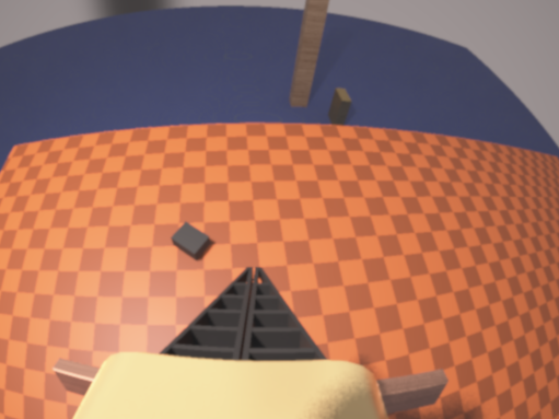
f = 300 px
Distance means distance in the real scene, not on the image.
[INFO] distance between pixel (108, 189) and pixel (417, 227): 0.580 m
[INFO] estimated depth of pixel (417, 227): 0.521 m
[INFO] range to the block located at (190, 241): 0.420 m
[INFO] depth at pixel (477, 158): 0.693 m
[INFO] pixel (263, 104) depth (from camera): 2.130 m
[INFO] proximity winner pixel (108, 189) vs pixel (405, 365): pixel (405, 365)
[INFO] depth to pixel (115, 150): 0.540 m
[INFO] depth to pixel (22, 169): 0.484 m
